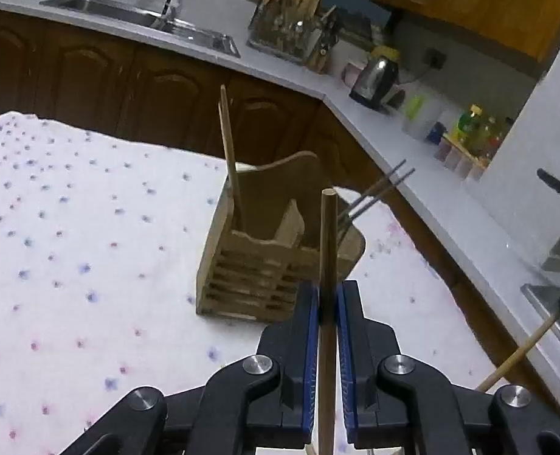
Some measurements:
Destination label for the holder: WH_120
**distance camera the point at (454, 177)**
Roughly 115.1 cm

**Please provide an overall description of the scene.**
The photo shows a kitchen in which a brown slatted holder containing several thin sticks stands on a pale, patterned cloth. Dark gripper parts with round metal fasteners are visible in the foreground, along with another upright stick. Behind them are brown cabinets and a light countertop holding various kitchen items.

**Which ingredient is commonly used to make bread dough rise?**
Yeast.

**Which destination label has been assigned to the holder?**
The holder has been assigned the destination label WH_120.

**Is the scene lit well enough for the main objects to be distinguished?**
Yes, the lighting is sufficient for the main objects to be seen clearly.

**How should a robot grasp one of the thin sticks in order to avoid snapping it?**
It should grip the stick gently and lift it along its length without bending it.

